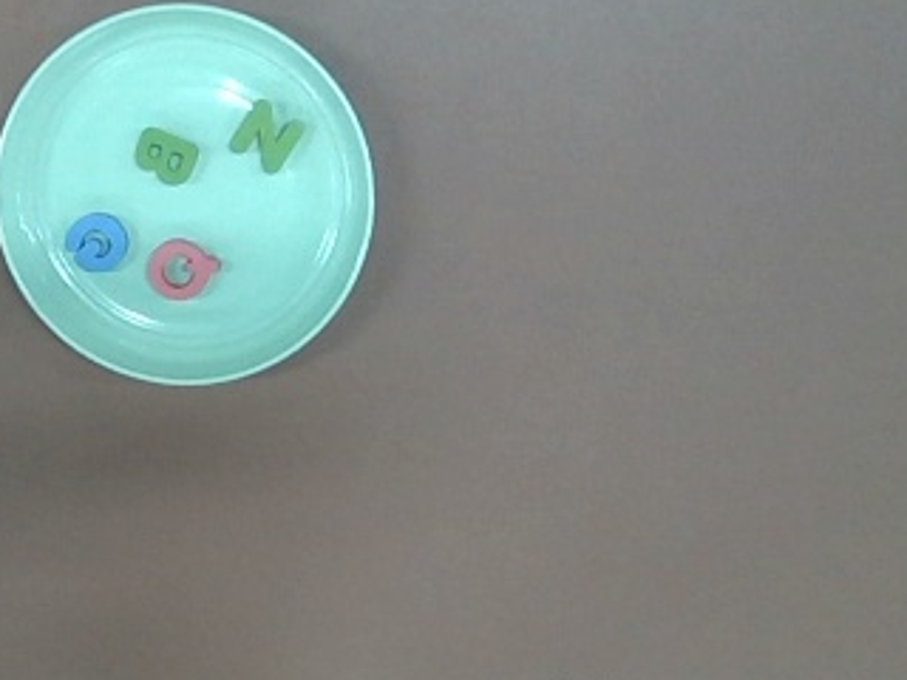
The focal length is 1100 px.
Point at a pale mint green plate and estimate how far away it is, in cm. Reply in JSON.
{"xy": [182, 185], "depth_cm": 58.9}
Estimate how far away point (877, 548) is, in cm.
62.8
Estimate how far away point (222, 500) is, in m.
0.627
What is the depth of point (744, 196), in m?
0.588
